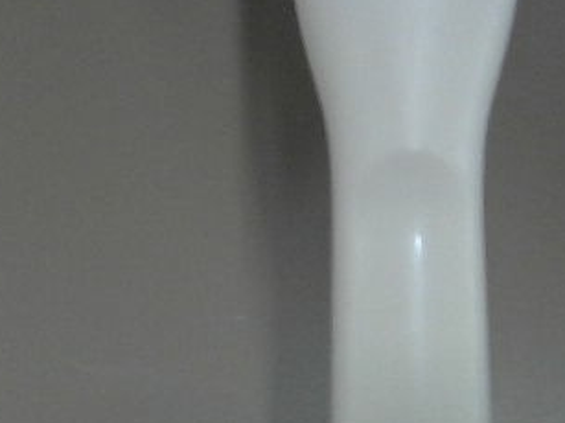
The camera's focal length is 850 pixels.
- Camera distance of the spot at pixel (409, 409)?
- 11.8 centimetres
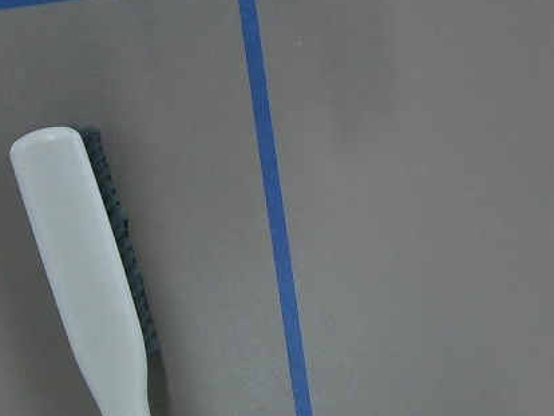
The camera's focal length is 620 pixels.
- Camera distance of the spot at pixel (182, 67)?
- 36.5 centimetres
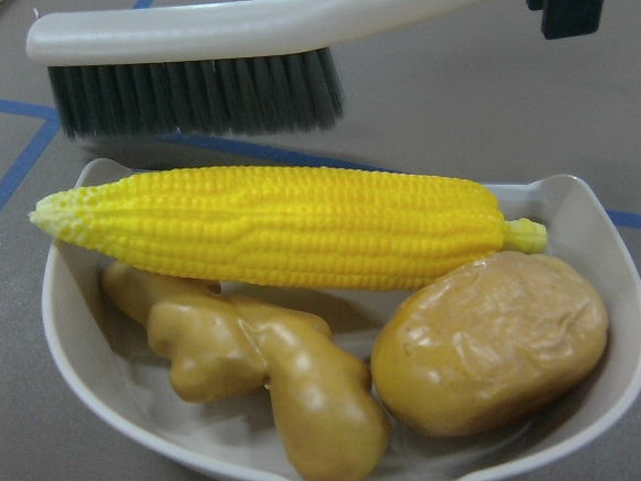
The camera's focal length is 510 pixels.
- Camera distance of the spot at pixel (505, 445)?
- 19.2 centimetres
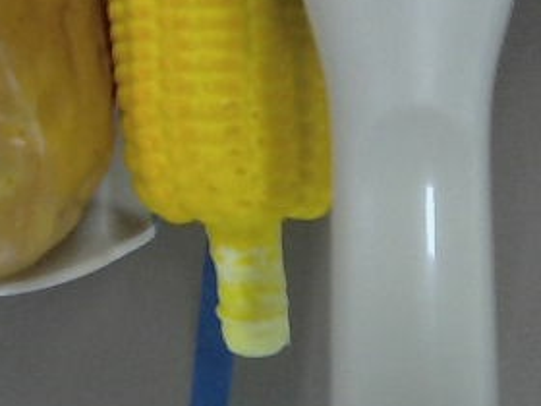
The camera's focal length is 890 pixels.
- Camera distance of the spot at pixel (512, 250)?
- 21.3 centimetres
